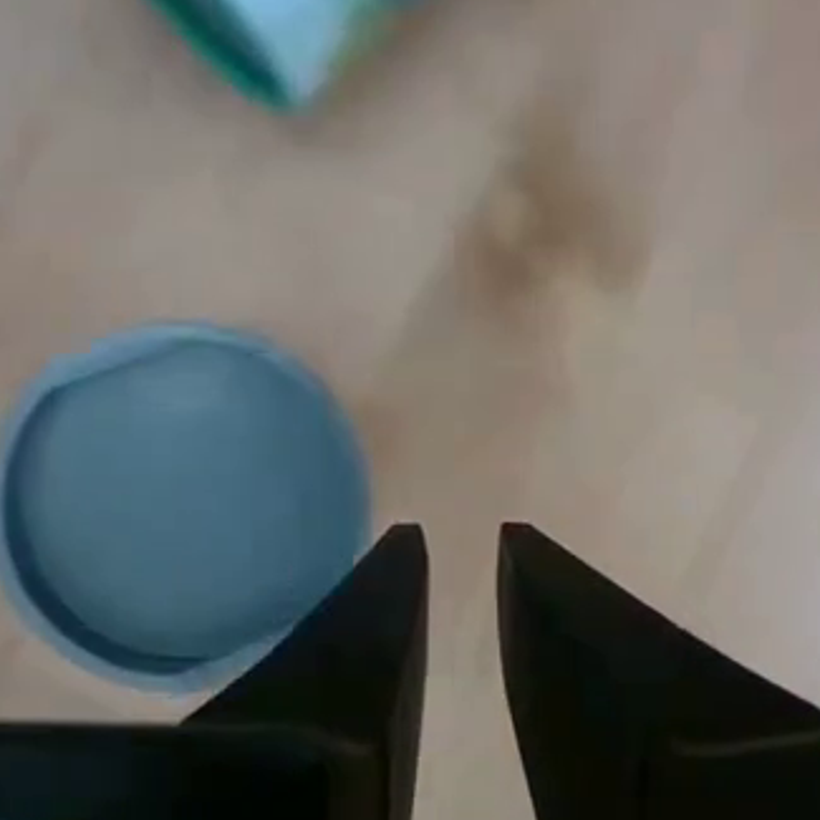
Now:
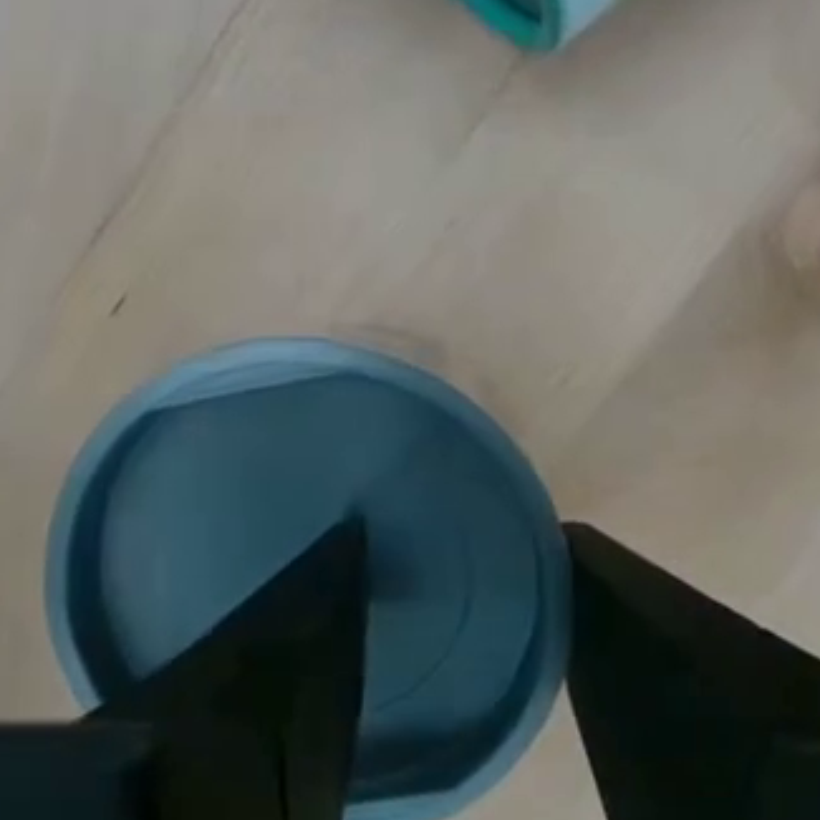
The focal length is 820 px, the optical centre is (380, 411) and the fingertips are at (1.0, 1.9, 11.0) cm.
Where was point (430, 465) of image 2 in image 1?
[270, 415]
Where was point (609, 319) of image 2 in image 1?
[374, 304]
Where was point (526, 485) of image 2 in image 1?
[341, 427]
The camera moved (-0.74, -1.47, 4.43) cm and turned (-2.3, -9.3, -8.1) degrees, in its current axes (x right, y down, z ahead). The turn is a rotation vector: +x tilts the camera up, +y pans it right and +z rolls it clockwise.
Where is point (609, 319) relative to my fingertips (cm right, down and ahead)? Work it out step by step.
Same point in image 1: (374, 304)
Lens distortion: small
Corrected for the turn = (374, 304) rotated by (2.3, 9.3, 8.1) degrees = (526, 278)
Disparity in x = 526 - 609 = -83 px
Pixels from centre = 526 - 380 = 146 px
Depth = (focal length * move right - pixels from centre * move ahead) / disparity = (820 * (-0.74) - 146 * 4.43) / (-83) = (-606.8 - 646.78) / (-83) = -1253.58 / (-83) = 15.1 cm
Right of the camera = (x - centre x) * depth / focal length = (609 - 380) * 15.1 / 820 = 4.2 cm
Down from the camera = (y - centre y) * depth / focal length = (319 - 411) * 15.1 / 820 = -1.7 cm
From the fingertips = (right, down, depth) - fingertips = (4.2, -1.7, 15.1) - (1.0, 1.9, 11.0) = (3.2, -3.6, 4.1) cm
Is that point where the fingertips would close? no
